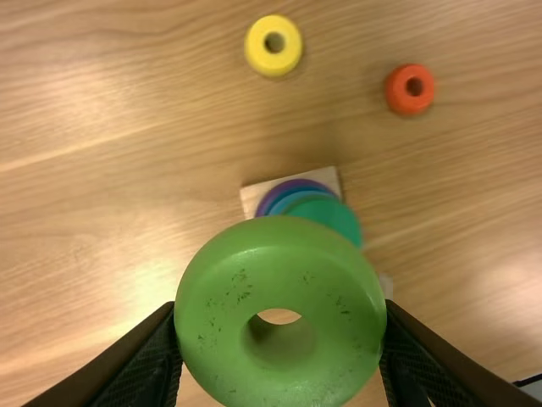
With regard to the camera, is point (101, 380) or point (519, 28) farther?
point (519, 28)

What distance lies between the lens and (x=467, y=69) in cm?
31.0

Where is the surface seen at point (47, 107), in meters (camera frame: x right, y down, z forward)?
(-0.188, -0.079, 0.273)

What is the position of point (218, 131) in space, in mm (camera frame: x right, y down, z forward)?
(-49, -62, 289)

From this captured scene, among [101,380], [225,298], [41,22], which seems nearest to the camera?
[101,380]

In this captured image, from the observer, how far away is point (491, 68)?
31.3 centimetres

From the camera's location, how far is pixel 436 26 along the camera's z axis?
304mm

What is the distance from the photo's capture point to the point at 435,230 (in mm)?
318

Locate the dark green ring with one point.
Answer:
[327, 214]

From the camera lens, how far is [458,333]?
32.9 centimetres

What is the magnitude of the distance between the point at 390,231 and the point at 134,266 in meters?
0.236

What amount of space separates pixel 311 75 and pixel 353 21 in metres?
0.062

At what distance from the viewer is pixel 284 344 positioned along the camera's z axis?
89 mm

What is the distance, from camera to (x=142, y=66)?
0.278m

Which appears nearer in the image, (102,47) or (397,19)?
(102,47)

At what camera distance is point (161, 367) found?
7.7 centimetres

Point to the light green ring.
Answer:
(207, 297)

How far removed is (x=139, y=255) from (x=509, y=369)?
0.385 m
